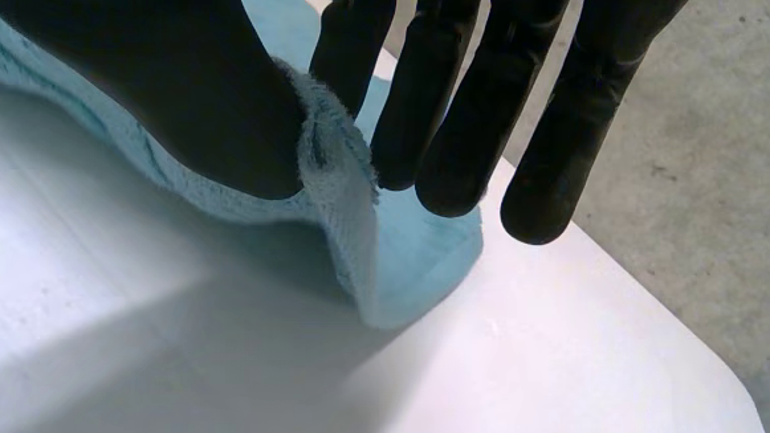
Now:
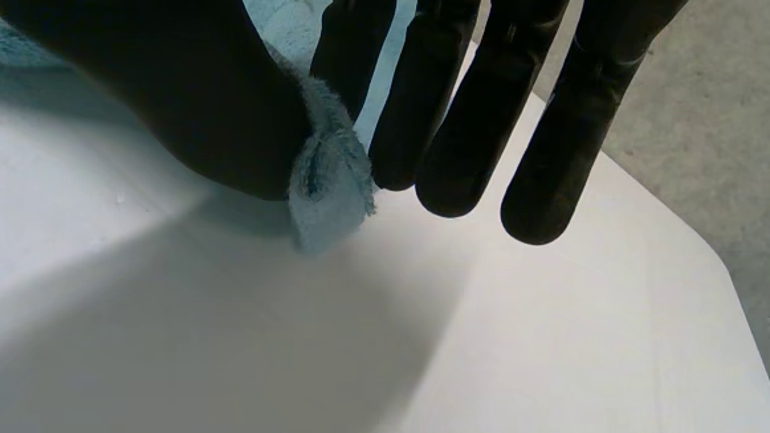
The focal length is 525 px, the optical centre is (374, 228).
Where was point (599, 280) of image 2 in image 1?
[624, 430]
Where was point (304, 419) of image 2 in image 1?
out of view
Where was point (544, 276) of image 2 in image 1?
[570, 431]
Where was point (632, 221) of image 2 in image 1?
[655, 352]
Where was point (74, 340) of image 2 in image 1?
out of view
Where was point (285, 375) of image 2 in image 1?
out of view
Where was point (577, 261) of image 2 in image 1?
[602, 409]
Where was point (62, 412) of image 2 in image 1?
out of view
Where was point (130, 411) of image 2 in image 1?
out of view
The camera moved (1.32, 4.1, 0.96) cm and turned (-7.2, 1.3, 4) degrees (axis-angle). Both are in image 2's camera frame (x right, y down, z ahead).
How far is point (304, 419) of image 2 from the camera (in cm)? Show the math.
In image 1: out of view, so can't triangulate
Depth by eye ≈ 14.4 cm
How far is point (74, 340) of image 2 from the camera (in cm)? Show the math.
In image 1: out of view, so can't triangulate
Depth by eye ≈ 12.3 cm
